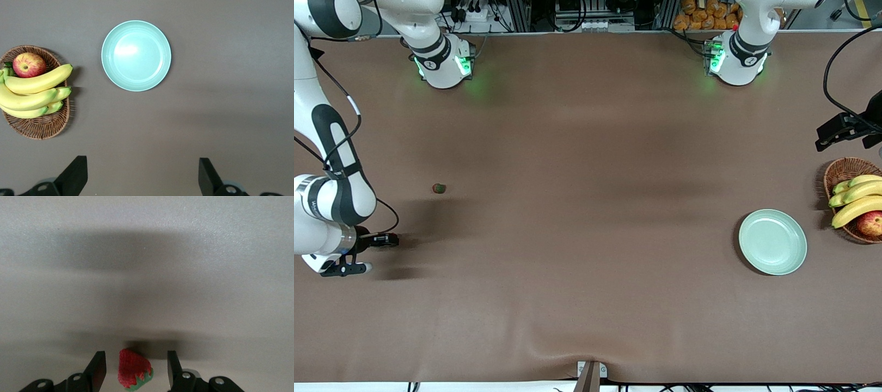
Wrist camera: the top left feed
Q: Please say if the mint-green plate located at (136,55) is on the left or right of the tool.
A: left
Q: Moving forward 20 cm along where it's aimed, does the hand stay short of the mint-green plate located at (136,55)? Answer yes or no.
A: yes
